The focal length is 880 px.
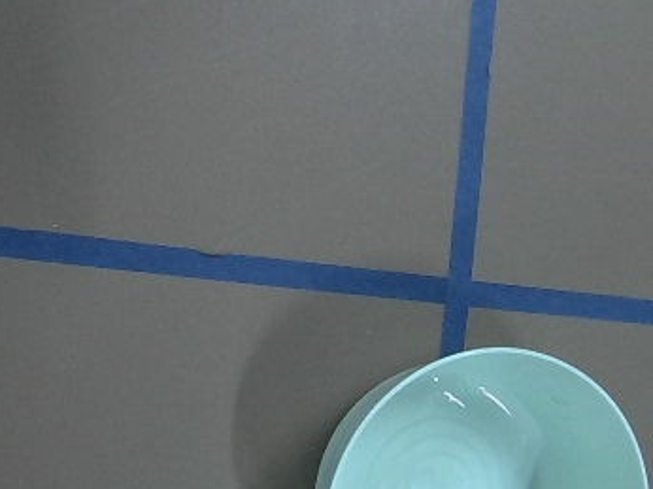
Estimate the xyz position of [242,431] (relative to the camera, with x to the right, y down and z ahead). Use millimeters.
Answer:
(-30, 66, 305)

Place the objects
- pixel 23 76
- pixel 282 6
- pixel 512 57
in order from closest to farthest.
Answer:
pixel 23 76
pixel 282 6
pixel 512 57

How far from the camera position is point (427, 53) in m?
0.327

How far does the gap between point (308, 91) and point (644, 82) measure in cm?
13.8

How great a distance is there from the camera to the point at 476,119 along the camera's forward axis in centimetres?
33.3

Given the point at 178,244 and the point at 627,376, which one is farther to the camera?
the point at 627,376

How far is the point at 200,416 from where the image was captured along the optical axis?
0.986 ft

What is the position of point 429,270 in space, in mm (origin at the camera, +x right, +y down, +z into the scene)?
(38, 10, 327)

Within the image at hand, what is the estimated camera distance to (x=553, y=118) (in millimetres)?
343

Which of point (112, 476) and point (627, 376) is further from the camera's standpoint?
point (627, 376)

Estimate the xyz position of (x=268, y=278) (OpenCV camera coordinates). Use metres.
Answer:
(-0.020, 0.012, 0.308)

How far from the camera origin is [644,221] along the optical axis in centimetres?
35.4

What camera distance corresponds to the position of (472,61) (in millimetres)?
333

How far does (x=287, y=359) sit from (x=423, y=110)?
10.4cm

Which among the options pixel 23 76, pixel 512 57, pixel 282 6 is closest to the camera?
pixel 23 76

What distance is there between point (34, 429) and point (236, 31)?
151 millimetres

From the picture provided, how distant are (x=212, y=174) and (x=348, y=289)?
6.4 cm

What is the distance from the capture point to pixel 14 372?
0.927 feet

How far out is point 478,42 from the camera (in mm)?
334

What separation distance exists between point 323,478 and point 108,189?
0.121 m

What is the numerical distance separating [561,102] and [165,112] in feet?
0.498

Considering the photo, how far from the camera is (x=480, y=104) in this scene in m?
0.334

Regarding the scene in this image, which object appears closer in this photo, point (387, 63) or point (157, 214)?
point (157, 214)
